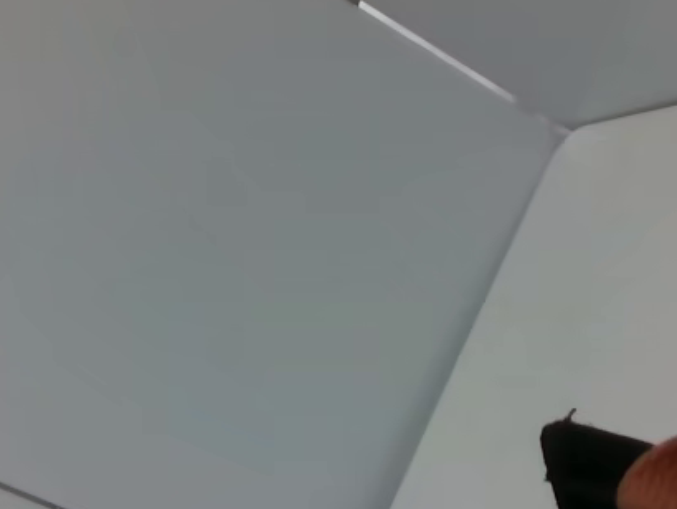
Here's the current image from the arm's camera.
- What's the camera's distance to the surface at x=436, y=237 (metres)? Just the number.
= 0.738
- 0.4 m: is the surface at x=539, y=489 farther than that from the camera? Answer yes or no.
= Yes
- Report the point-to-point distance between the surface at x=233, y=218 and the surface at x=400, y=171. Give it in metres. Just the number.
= 0.130
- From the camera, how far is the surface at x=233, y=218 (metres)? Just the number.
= 0.681
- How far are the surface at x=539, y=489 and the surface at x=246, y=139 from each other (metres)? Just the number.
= 0.296
